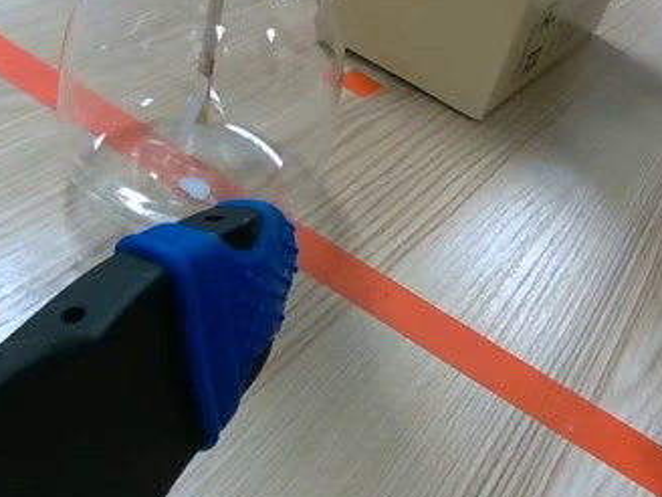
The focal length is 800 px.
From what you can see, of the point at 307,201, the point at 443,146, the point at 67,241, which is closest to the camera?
the point at 67,241

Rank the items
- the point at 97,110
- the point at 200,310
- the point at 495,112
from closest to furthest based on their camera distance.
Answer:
the point at 200,310 → the point at 97,110 → the point at 495,112

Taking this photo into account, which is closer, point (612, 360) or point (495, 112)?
point (612, 360)

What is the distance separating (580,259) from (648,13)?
309 mm

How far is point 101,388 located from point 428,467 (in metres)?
0.165

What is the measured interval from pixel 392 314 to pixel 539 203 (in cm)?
10.5

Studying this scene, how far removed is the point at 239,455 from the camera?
23.2cm

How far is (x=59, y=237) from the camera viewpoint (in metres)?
0.282

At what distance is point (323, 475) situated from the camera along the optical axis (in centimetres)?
23.1

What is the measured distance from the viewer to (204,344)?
0.350 ft

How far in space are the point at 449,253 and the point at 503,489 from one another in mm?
102

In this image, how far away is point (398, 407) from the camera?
0.253 m

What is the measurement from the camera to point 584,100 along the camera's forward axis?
42.6 centimetres

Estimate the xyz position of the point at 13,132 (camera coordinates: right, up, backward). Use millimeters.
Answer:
(-118, 44, -317)

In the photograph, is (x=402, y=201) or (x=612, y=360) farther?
(x=402, y=201)

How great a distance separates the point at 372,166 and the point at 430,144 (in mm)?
37

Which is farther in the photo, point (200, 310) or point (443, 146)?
point (443, 146)

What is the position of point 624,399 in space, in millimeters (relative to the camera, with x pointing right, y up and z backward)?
(103, -53, -271)

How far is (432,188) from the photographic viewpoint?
1.114 feet

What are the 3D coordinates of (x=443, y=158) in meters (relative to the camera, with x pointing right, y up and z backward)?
(0.051, 0.041, -0.358)

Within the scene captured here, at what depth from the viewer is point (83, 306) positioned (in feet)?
0.309

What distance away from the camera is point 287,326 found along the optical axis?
0.883 feet

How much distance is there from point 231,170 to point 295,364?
0.066 metres
